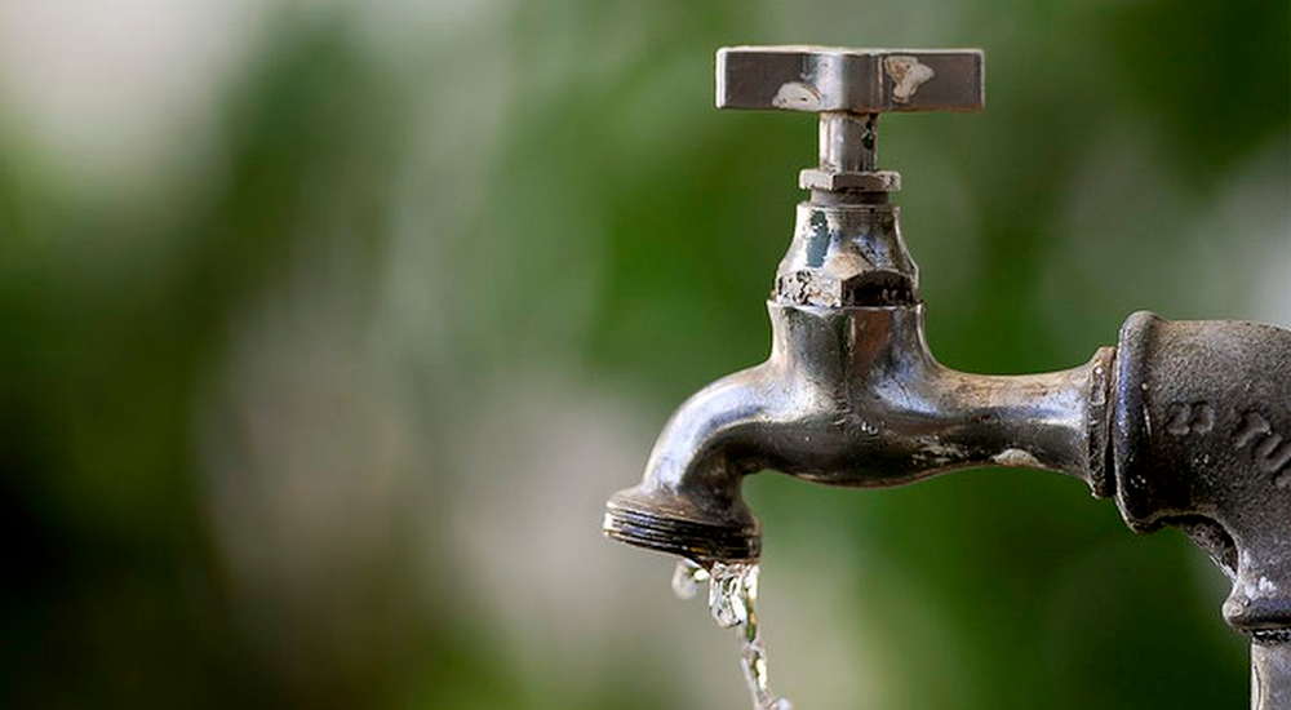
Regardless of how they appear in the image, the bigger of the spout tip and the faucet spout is the faucet spout.
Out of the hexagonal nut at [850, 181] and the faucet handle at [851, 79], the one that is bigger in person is the faucet handle.
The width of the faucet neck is 2.2cm.
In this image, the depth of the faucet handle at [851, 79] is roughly 48.8cm.
